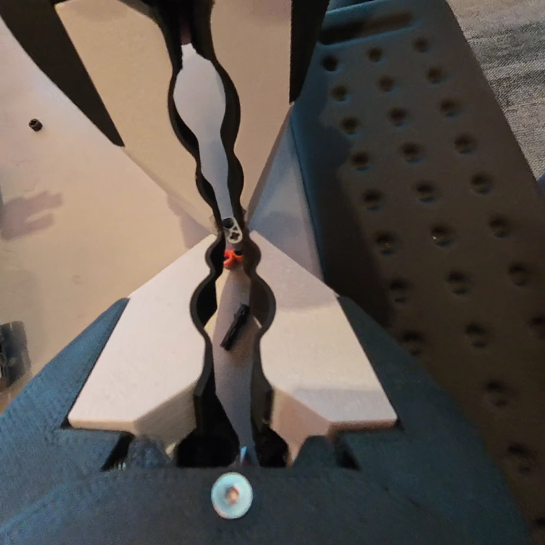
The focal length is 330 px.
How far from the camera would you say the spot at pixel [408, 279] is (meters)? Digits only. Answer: 0.147
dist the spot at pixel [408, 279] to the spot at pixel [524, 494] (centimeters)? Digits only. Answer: 8.1
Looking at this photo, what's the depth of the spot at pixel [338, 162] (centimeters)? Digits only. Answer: 16.6
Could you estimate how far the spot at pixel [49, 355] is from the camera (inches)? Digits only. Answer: 6.4
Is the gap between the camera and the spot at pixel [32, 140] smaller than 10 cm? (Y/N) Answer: N
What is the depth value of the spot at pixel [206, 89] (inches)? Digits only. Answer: 8.3
